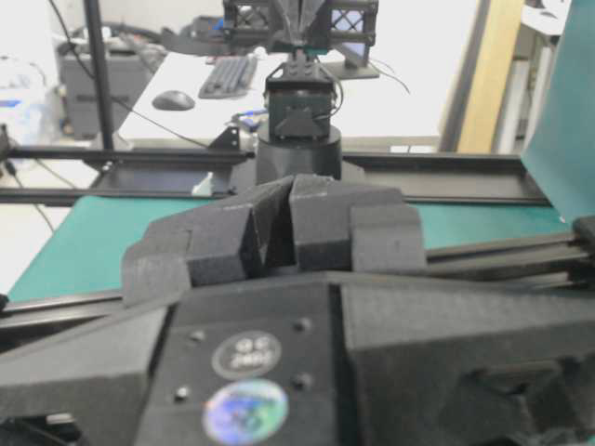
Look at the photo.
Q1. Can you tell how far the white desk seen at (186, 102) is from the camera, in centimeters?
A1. about 115.7 centimeters

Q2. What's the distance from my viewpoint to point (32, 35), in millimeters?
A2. about 2402 millimeters

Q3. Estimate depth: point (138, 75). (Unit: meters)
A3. about 2.289 meters

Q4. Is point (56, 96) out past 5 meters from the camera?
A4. no

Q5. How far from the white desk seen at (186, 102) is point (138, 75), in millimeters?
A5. about 1243 millimeters

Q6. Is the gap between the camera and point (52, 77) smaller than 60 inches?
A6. no

